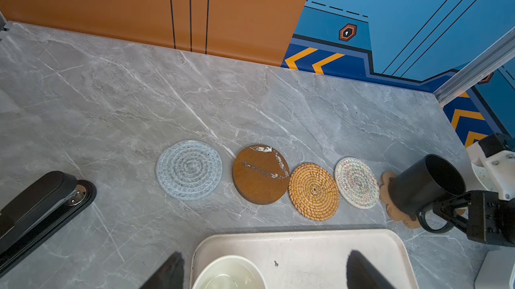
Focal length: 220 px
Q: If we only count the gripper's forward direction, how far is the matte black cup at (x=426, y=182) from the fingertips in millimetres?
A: Around 250 millimeters
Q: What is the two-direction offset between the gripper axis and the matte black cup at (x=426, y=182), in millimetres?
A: Right: 291 millimeters; down: 148 millimeters
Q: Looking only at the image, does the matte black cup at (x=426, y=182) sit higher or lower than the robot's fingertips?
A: Higher
